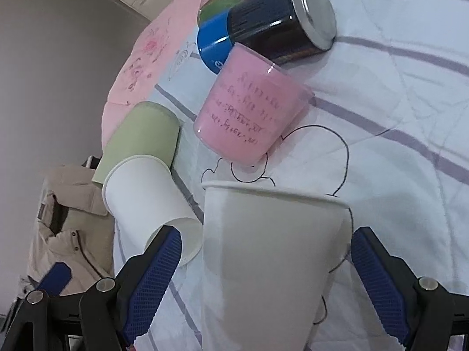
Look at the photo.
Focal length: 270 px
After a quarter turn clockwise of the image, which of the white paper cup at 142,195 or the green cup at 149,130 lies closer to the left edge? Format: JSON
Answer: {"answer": "the white paper cup"}
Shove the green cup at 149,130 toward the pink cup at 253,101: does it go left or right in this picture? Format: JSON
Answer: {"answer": "right"}
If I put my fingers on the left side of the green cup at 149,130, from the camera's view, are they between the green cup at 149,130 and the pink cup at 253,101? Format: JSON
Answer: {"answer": "no"}
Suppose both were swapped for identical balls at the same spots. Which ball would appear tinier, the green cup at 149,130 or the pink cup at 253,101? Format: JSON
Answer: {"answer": "the green cup"}
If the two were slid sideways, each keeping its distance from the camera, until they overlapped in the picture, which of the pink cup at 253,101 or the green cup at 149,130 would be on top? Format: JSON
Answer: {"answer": "the pink cup"}
